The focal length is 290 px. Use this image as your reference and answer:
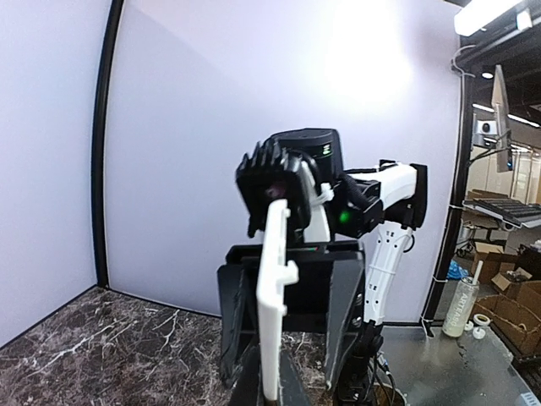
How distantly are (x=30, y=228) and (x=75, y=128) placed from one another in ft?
1.01

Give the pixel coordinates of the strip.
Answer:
[275, 288]

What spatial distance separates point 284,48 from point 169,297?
776 millimetres

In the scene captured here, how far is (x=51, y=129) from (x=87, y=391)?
61.6 centimetres

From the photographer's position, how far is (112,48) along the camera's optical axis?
0.72 meters

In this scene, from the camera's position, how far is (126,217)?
2.679ft

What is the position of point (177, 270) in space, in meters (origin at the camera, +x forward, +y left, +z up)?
(0.810, 0.252, -0.193)

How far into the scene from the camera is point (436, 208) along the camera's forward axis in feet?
2.17

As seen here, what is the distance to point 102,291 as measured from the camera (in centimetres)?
76.1

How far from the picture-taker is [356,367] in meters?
0.50

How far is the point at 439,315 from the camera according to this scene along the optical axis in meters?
0.70

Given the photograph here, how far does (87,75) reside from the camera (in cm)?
68.2

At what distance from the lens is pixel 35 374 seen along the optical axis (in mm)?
384

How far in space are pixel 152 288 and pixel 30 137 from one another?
0.57 meters

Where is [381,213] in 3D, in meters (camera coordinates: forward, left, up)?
(0.310, -0.134, -0.011)

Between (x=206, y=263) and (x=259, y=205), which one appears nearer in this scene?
(x=259, y=205)

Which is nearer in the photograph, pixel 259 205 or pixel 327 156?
pixel 259 205

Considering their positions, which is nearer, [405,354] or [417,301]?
[405,354]
